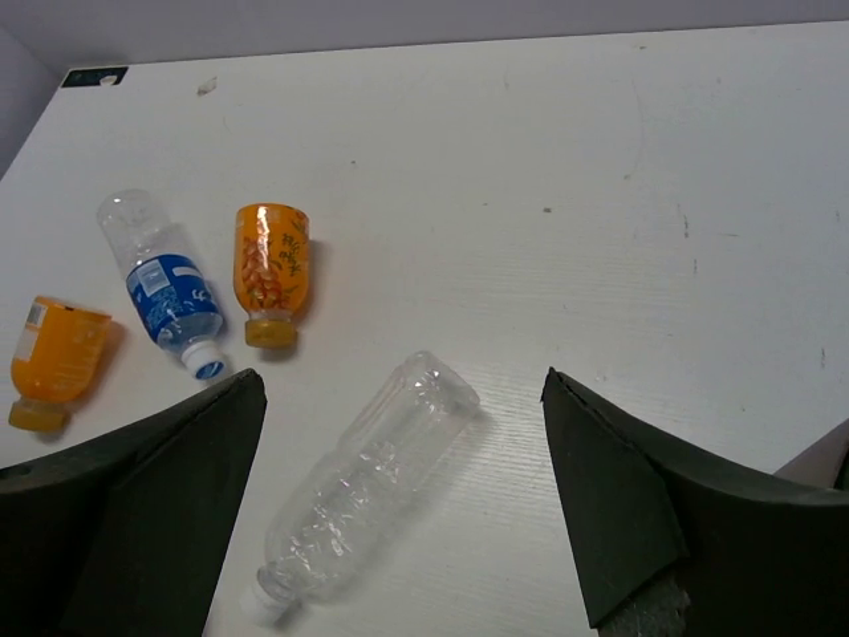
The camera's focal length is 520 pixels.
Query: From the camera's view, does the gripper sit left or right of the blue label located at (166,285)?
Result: Right
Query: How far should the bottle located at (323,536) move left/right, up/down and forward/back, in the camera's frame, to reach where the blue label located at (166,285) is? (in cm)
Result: 15 cm to the left / 19 cm up / 6 cm forward
